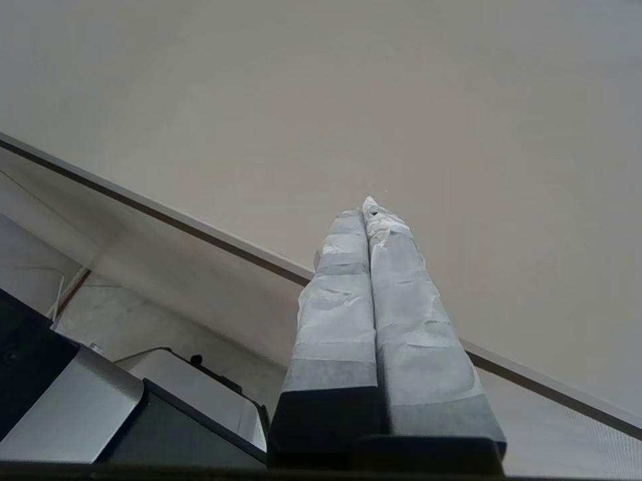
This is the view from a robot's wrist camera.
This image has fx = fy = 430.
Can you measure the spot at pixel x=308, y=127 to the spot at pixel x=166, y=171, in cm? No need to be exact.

Approx. 8 centimetres

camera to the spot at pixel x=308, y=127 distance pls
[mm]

Approx. 251 millimetres

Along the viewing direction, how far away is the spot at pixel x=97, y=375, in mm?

Approx. 284 millimetres

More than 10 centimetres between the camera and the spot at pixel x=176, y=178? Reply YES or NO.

YES

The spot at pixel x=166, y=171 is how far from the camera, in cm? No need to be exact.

Approx. 24 centimetres

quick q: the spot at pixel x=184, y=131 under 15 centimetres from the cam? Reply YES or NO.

NO

